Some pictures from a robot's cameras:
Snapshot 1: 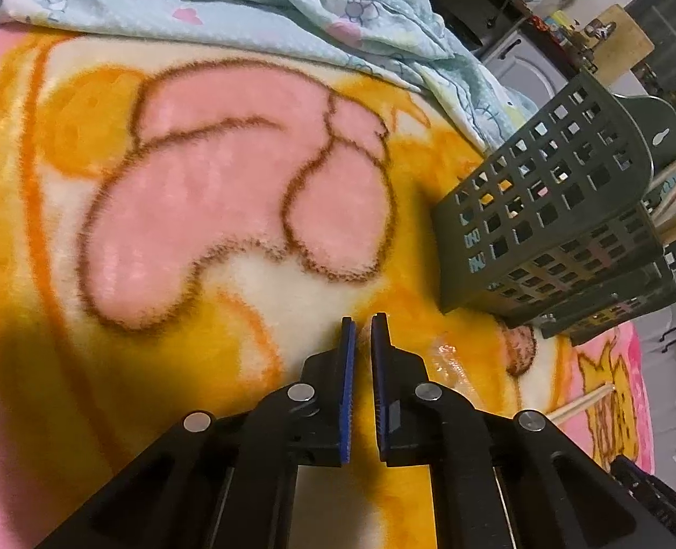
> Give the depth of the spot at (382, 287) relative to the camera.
5.6 in
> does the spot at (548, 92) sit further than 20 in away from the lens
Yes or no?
yes
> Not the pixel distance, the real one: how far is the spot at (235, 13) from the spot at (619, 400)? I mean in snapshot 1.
20.2 in
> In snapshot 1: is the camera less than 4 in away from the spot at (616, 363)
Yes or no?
no
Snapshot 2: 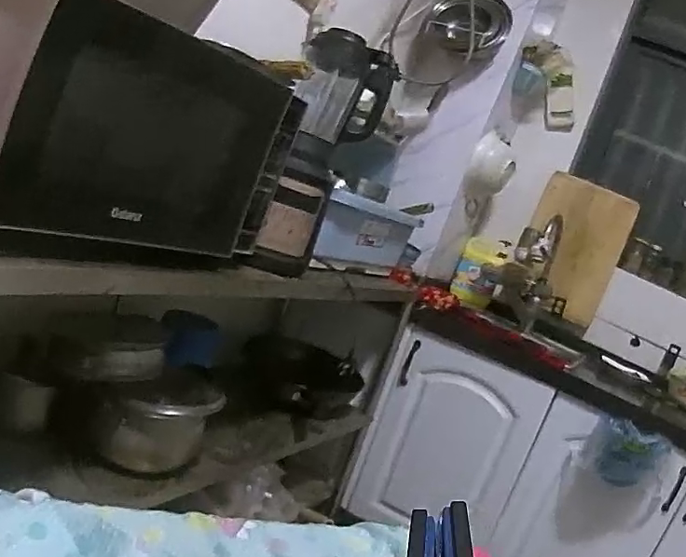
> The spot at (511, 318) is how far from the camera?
72.4 in
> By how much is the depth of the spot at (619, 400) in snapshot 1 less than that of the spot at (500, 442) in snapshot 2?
43.5 in
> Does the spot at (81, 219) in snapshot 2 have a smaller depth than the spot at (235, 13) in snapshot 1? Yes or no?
no
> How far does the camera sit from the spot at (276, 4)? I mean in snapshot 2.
47.2 in
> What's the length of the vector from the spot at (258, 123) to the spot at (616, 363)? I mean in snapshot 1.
16.9 in
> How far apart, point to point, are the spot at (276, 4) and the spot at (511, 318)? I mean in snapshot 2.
48.1 in
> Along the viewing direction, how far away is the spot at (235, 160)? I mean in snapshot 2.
29.8 in
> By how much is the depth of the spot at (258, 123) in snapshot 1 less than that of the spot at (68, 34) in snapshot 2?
13.7 in
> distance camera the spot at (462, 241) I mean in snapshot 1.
6.3 in
